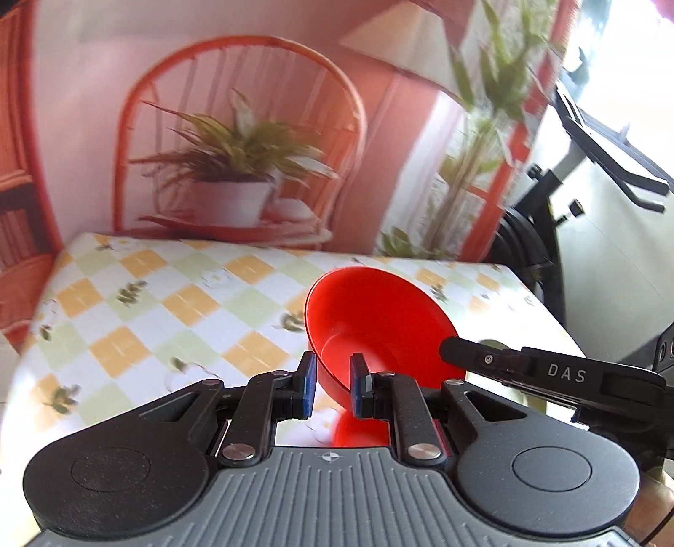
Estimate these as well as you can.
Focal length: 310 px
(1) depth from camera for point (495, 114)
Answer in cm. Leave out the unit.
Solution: 56.0
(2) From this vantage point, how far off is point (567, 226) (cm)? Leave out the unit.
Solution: 92.3
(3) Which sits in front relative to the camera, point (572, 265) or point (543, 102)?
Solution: point (543, 102)
